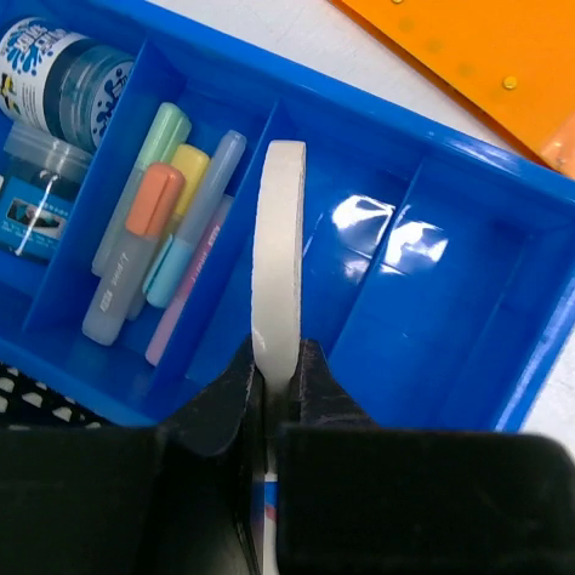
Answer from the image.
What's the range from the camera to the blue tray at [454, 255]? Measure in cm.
29.5 cm
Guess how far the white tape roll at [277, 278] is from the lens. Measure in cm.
10.3 cm
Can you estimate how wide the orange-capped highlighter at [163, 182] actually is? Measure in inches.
0.9 in
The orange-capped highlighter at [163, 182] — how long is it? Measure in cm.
11.7 cm
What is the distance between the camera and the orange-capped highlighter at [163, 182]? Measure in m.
0.282 m
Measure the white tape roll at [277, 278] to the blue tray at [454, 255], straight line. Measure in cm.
21.7 cm
